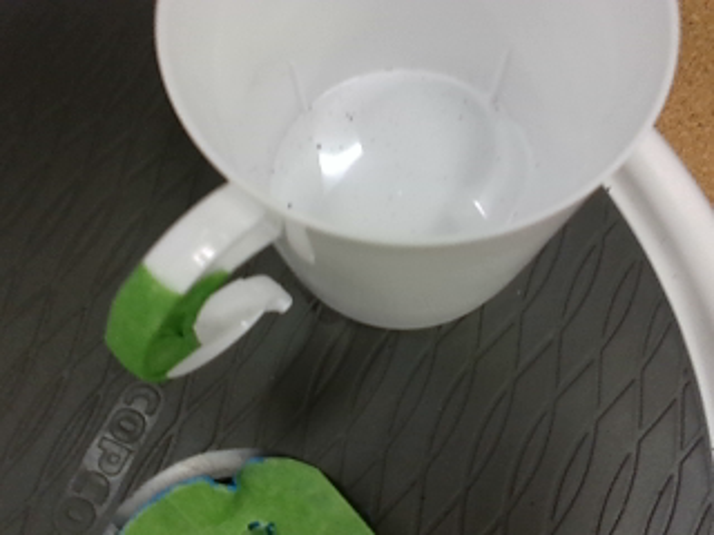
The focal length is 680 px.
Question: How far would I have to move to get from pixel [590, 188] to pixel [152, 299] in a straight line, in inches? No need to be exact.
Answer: approx 2 inches

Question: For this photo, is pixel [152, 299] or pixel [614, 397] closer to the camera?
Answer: Pixel [152, 299] is closer to the camera.

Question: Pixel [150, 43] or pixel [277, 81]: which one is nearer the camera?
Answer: Pixel [277, 81] sits closer.

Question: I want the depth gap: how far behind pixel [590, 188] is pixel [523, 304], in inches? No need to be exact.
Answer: 3 inches.

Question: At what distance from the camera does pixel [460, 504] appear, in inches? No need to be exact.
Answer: 6 inches or so.

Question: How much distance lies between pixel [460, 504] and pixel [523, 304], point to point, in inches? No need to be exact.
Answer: 2 inches or so.

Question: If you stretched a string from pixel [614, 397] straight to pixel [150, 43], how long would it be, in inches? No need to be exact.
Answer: Best guess: 6 inches.

